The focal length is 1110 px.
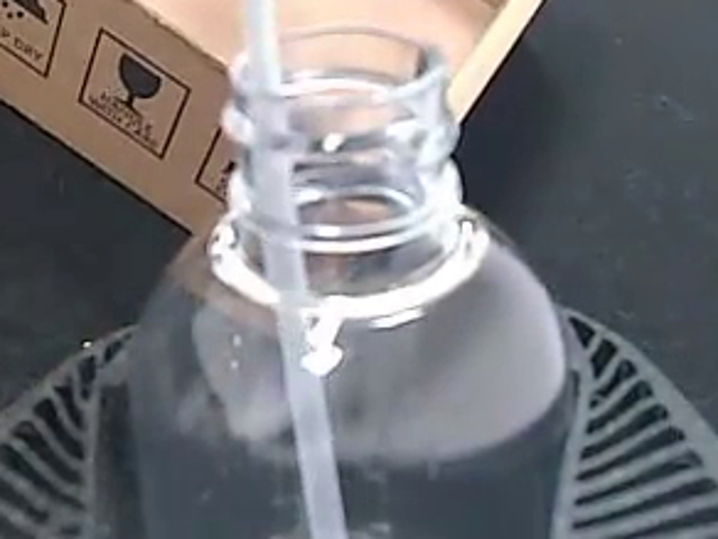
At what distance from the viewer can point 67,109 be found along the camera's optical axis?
263 millimetres

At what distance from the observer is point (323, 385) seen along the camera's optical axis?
0.321 feet

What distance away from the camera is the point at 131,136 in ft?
0.85

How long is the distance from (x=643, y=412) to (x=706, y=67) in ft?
1.02

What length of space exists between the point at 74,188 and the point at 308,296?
7.01 inches

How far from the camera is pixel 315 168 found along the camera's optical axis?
0.305ft

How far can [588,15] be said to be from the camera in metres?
0.38

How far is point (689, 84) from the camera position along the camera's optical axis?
38.1 cm

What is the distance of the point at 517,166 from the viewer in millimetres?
325

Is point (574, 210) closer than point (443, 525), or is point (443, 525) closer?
point (443, 525)

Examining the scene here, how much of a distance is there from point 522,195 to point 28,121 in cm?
13.8

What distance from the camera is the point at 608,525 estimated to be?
0.09 metres

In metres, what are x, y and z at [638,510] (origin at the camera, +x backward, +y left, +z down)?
(-0.095, -0.023, 0.020)

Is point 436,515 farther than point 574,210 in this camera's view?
No

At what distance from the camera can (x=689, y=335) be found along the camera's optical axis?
0.31m

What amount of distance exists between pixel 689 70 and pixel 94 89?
0.727ft

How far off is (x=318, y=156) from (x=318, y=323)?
0.048ft

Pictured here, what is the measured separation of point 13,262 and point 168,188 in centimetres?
4.1

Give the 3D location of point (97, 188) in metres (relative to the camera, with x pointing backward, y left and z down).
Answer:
(-0.264, 0.062, -0.019)

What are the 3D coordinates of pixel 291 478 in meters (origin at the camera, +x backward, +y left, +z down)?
(-0.100, 0.006, 0.018)
